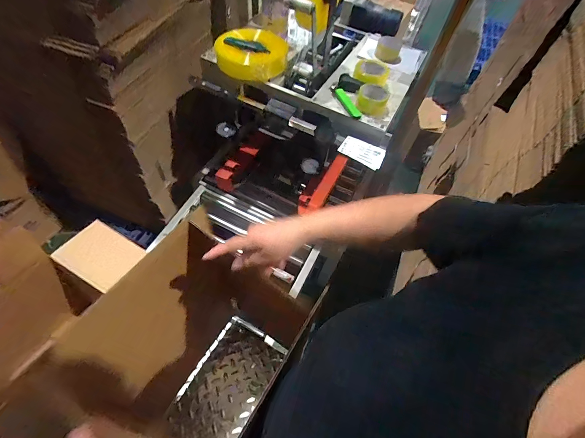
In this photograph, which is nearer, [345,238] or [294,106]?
[345,238]

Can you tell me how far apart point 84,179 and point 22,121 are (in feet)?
1.050

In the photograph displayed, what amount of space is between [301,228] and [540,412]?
0.331m

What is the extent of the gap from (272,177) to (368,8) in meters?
0.777

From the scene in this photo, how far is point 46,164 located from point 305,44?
51.64 inches

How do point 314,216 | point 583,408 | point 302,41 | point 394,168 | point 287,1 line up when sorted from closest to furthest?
point 583,408 < point 314,216 < point 287,1 < point 302,41 < point 394,168

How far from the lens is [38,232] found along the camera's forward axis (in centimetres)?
147.3

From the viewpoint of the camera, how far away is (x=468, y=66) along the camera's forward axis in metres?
0.951

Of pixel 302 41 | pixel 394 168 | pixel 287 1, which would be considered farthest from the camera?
pixel 394 168

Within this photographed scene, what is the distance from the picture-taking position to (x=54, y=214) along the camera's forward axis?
1.506 m

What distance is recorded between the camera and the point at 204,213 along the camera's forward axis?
1.792ft

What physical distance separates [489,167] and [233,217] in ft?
2.983

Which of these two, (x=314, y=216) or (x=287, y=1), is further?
(x=287, y=1)

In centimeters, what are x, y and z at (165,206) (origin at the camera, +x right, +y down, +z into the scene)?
(-57.8, -5.9, 133.0)

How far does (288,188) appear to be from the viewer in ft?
4.392

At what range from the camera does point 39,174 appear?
55.13 inches

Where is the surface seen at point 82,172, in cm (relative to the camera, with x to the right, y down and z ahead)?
(-101.3, -22.6, 140.5)

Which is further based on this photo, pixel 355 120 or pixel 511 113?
pixel 511 113

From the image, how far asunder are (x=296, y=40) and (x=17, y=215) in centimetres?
152.7

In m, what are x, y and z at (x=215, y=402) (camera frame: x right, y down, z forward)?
(-0.226, 0.538, 0.855)

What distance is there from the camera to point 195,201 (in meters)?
1.199

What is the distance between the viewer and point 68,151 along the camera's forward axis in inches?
51.97

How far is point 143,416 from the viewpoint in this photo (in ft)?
2.585
